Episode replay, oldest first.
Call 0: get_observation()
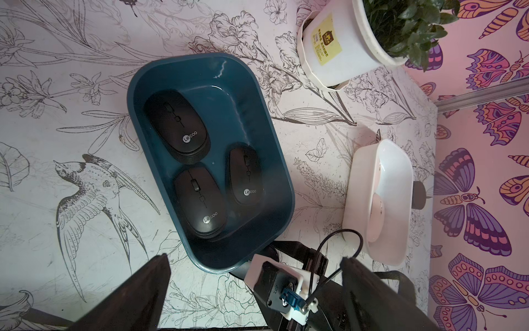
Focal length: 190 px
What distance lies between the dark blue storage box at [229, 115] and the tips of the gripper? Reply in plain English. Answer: The fingertips are 9.8 inches from the dark blue storage box at [229, 115].
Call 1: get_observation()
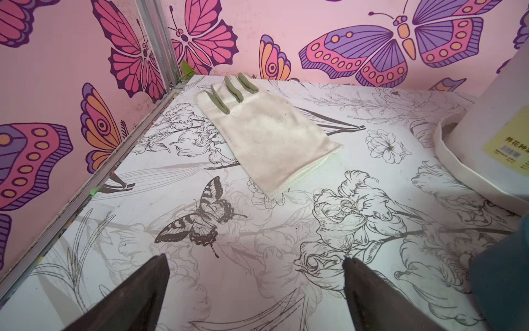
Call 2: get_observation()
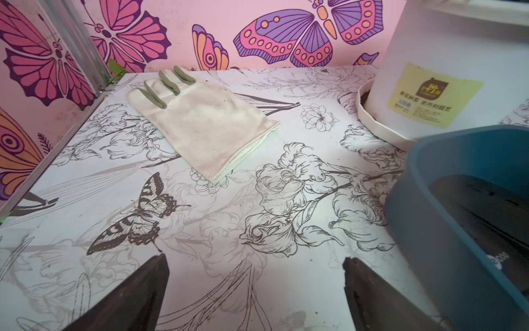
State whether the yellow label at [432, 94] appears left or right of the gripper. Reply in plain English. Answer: From what I can see, right.
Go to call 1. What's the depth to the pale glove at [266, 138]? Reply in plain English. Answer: Around 10.7 inches.
